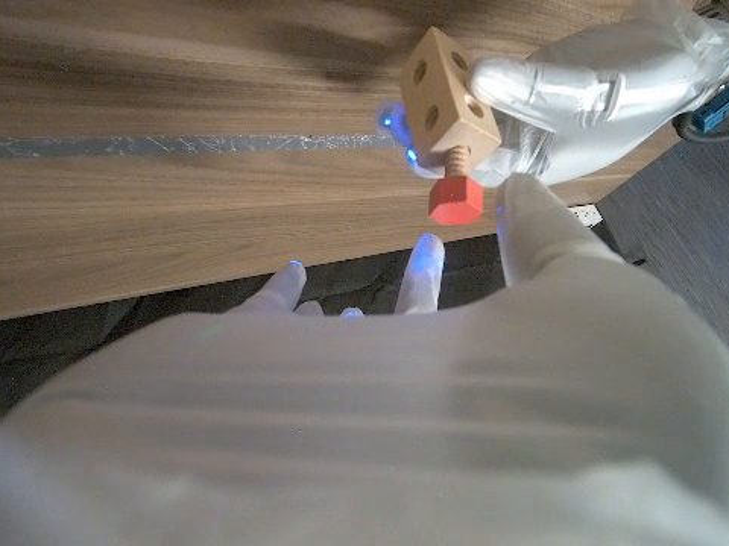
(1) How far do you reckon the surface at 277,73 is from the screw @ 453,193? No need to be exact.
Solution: 8 inches
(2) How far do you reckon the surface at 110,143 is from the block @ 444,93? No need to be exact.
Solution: 10 inches
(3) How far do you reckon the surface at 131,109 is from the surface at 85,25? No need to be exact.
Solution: 2 inches
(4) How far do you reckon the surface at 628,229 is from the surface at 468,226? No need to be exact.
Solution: 53 inches
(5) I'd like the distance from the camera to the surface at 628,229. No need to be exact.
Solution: 60 inches
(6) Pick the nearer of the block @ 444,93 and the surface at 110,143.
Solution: the block @ 444,93
